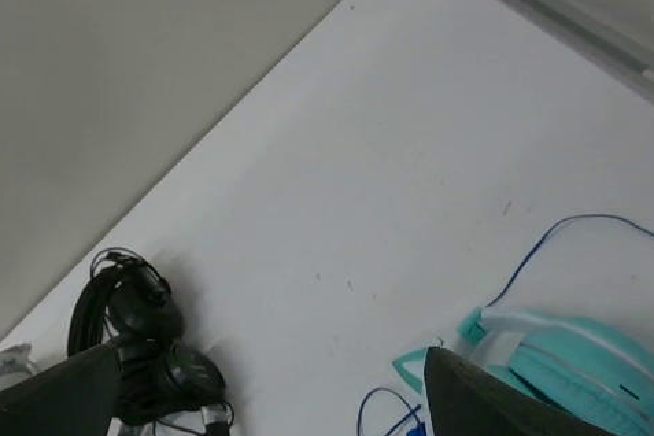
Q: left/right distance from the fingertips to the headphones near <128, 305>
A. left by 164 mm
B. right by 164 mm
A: A
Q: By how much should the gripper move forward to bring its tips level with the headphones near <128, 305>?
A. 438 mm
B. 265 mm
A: B
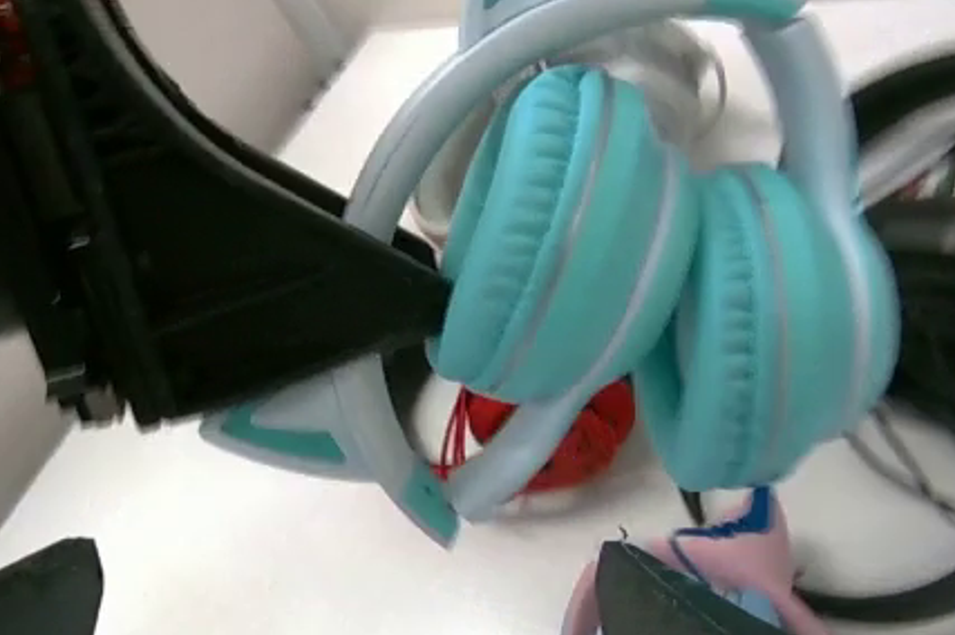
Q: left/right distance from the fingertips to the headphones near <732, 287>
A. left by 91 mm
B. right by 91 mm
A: B
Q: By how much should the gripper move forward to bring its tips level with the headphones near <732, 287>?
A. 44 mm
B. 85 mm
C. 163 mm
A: B
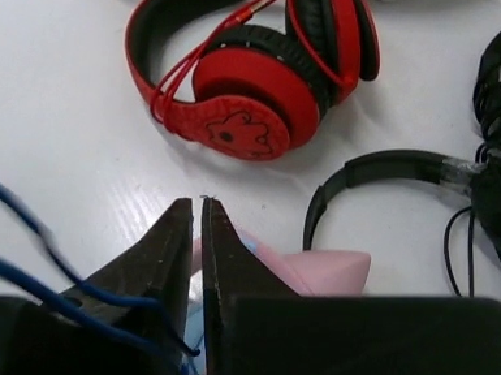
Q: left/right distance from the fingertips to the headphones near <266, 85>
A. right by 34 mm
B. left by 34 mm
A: A
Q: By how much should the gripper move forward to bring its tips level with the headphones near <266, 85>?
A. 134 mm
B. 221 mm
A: A
